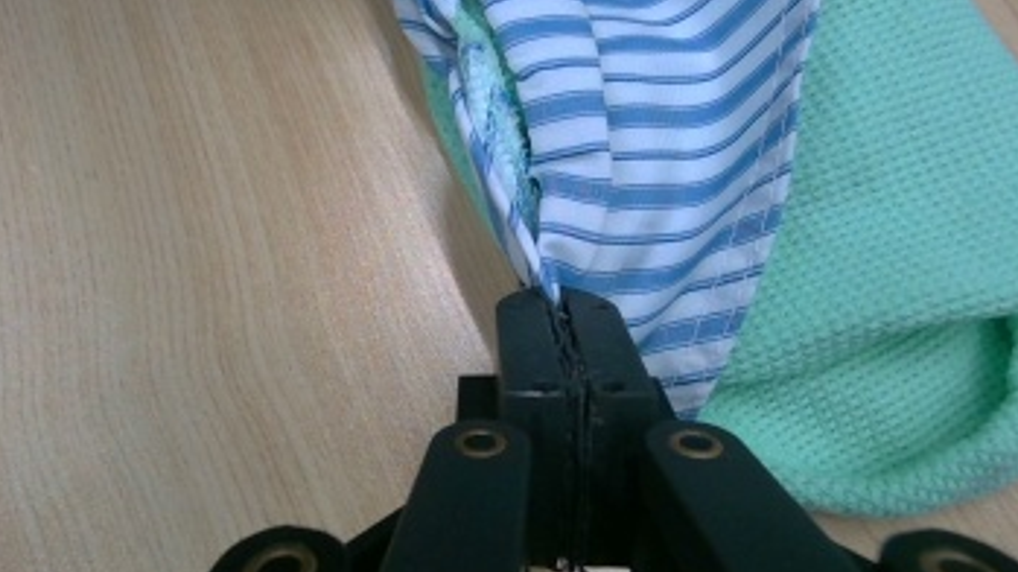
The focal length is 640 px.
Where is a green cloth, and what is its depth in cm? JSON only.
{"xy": [926, 357], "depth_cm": 12.5}
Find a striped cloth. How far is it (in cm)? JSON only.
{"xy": [535, 18], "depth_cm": 10.6}
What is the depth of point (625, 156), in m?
0.116
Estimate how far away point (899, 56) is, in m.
0.135
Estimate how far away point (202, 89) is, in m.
0.138
